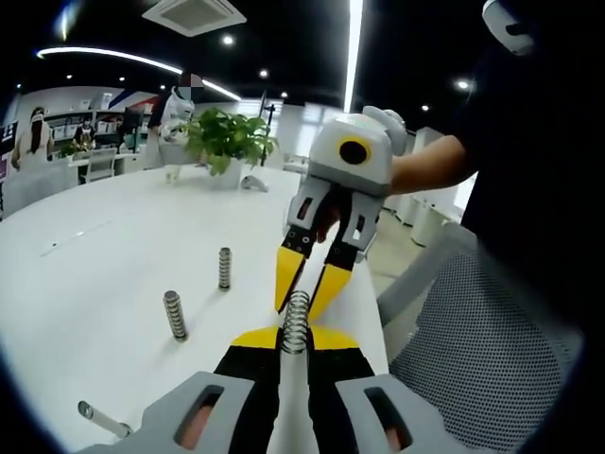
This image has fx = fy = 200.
Prompt: Estimate the true distance between the point at (x=435, y=311) and the point at (x=203, y=233). No need to be exact. Tell me briefly.
Response: Roughly 41 cm in a straight line.

Prompt: quick check: the point at (x=435, y=311) or the point at (x=203, y=233) closer to cam? Answer in a sentence.
Response: The point at (x=435, y=311) is closest.

Prompt: Which of the point at (x=274, y=260) and the point at (x=168, y=305) is the camera farther from? Answer in a sentence.
Response: The point at (x=274, y=260) sits farther back.

Prompt: Estimate how far from the lens the point at (x=222, y=314) is. No need to be exact. Tell me briefly.
Response: About 20 cm from the camera.

Prompt: Tell me which of the point at (x=362, y=296) and the point at (x=366, y=163) sits nearer to the lens. Answer in a sentence.
Response: The point at (x=366, y=163) is nearer the lens.

Prompt: The point at (x=362, y=296) and the point at (x=274, y=260): distance? No need to be exact. Answer in a sentence.
Response: It's about 15 cm.

Prompt: Find the distance between the point at (x=366, y=163) and the point at (x=168, y=305). No need to be exact. Answer in a sentence.
Response: I get 20 cm.

